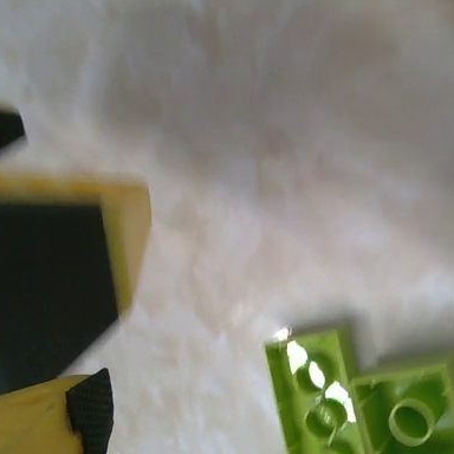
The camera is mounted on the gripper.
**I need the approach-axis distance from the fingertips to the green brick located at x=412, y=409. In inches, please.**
1.5 in

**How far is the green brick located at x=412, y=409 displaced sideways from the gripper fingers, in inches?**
right by 1.5 in

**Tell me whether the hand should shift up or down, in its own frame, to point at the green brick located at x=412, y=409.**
down

